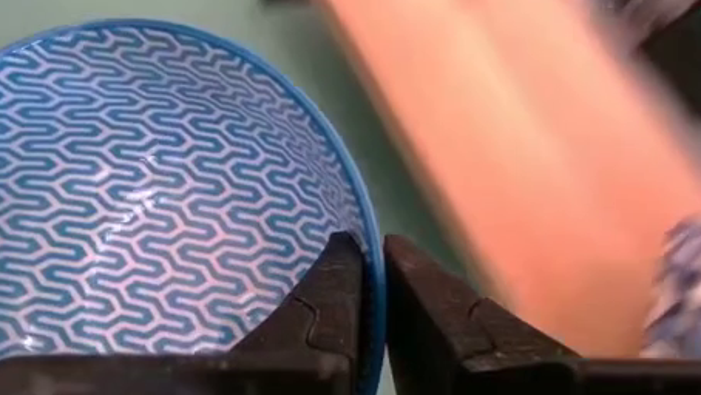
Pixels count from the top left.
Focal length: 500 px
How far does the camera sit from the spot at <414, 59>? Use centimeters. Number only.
25.4
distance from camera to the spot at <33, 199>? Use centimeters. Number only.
12.4
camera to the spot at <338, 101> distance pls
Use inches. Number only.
11.3
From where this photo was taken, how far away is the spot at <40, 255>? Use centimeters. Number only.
12.6
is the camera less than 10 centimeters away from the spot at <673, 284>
no
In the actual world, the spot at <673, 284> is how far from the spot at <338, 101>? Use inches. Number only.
7.1
